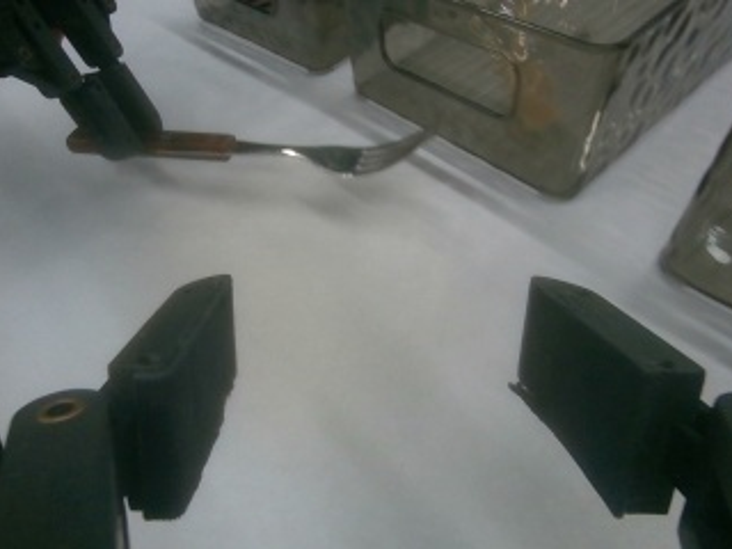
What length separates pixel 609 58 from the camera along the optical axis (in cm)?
18.0

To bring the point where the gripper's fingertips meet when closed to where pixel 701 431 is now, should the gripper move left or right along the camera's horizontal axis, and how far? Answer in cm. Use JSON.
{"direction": "right", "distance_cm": 4.4}

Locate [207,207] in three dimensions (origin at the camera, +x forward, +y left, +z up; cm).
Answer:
(25.8, 8.4, 3.6)

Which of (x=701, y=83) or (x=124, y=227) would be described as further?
(x=701, y=83)

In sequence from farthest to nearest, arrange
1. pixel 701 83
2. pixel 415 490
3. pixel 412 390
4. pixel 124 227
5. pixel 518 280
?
1. pixel 701 83
2. pixel 124 227
3. pixel 518 280
4. pixel 412 390
5. pixel 415 490

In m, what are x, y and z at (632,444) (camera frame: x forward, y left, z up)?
(0.074, -0.038, -0.025)

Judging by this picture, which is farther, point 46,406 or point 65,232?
point 65,232

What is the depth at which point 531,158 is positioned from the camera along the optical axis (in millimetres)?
232

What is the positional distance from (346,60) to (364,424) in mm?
249

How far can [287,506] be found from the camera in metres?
0.166

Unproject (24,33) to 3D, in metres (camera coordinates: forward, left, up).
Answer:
(0.198, 0.144, 0.102)

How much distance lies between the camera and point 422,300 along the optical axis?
212 mm

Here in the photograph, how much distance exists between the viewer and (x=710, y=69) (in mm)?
273

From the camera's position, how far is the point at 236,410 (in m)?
0.188

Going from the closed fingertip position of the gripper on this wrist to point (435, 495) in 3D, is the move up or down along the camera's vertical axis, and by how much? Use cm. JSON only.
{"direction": "down", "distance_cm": 6.4}

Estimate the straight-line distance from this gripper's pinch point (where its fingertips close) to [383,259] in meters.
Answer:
0.115

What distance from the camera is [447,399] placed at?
18.5 centimetres

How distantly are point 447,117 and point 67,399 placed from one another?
0.752ft

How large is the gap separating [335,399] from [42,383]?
0.416ft

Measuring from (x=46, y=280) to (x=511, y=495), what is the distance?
9.02 inches

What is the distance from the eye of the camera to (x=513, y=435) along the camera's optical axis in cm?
17.5

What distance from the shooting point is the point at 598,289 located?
20.8 cm

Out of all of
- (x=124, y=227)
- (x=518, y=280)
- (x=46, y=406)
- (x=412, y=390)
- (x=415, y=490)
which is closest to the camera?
(x=46, y=406)

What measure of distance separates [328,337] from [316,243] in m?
0.052

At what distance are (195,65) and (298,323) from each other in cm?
23.9

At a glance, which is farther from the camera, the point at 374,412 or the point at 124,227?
the point at 124,227

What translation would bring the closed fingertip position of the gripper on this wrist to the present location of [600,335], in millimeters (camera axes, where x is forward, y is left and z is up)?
(-33, -35, -1)
